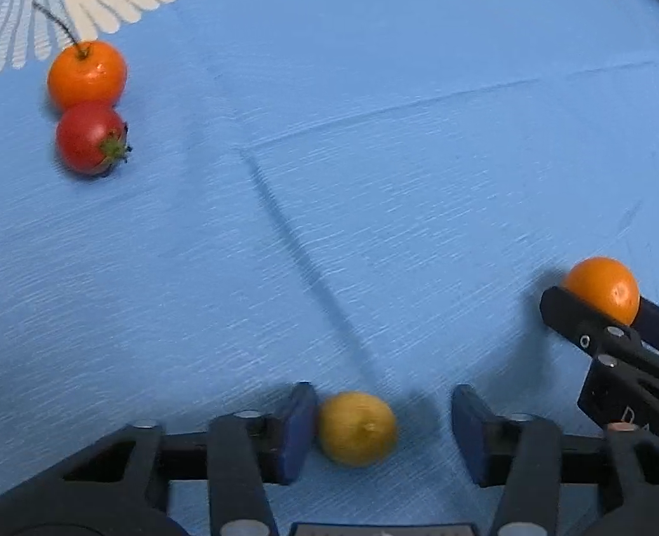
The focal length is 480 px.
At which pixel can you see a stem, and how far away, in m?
(82, 53), 0.173 m

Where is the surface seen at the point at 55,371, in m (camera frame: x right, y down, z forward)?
(-0.099, 0.035, 0.146)

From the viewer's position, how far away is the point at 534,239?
0.708 feet

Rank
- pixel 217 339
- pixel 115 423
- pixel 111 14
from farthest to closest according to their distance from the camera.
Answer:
pixel 111 14 → pixel 217 339 → pixel 115 423

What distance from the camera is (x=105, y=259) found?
16.8 cm

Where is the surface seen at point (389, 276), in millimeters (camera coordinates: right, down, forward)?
(24, 3, 190)

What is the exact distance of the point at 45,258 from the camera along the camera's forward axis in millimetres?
162

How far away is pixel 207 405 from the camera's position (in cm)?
15.3

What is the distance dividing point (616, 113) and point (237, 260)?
0.975 ft

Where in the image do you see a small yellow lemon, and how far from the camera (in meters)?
(357, 428), 0.133 meters

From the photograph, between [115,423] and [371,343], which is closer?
[115,423]

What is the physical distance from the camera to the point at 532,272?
0.206 meters

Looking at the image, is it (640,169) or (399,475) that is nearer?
(399,475)

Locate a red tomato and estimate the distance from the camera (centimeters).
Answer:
(89, 140), 16.7 centimeters

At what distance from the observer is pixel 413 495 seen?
15.2 centimetres

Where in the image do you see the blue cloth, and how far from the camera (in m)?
(400,174), 0.215 m

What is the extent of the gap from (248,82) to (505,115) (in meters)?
0.147

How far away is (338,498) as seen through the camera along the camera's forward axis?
0.147m

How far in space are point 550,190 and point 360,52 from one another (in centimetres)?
13.2

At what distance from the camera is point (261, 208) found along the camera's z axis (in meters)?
0.192

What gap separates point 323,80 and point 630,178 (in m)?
0.207
